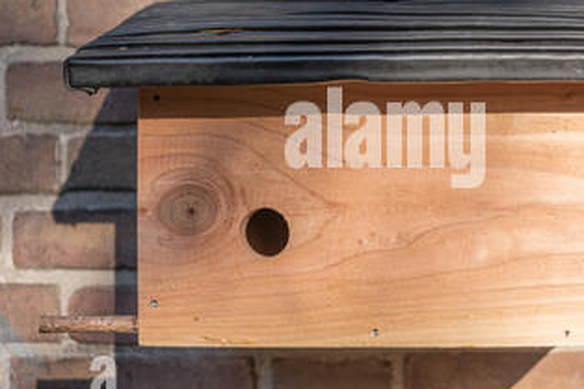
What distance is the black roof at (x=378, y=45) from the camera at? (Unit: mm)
826 millimetres

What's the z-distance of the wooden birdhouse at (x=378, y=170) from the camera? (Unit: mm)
851 millimetres

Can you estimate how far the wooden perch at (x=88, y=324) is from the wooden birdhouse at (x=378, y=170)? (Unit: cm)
25.3 centimetres

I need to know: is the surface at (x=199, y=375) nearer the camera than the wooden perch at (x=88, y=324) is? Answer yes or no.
no

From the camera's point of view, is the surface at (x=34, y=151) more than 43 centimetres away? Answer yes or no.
yes

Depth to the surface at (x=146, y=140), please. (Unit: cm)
86.3 centimetres

